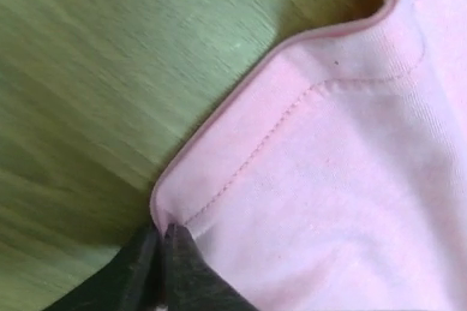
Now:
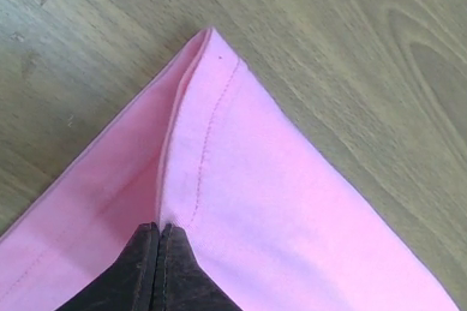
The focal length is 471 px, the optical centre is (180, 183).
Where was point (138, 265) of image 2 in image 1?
on the gripper
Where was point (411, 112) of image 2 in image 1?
out of view
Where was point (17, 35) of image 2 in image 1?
out of view
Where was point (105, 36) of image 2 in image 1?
out of view
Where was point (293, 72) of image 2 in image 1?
out of view
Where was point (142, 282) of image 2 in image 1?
on the gripper
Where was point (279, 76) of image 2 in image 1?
out of view
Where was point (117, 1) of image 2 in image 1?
out of view
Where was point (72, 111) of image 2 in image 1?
out of view
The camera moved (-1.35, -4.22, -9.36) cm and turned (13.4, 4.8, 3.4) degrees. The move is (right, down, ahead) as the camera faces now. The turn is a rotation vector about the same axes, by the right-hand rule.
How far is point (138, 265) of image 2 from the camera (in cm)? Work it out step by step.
Match in image 1: it moves with the camera, so can't triangulate
Depth by eye ≈ 10.5 cm
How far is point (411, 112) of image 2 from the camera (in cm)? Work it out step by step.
Match in image 1: out of view, so can't triangulate
Depth by eye ≈ 25.4 cm
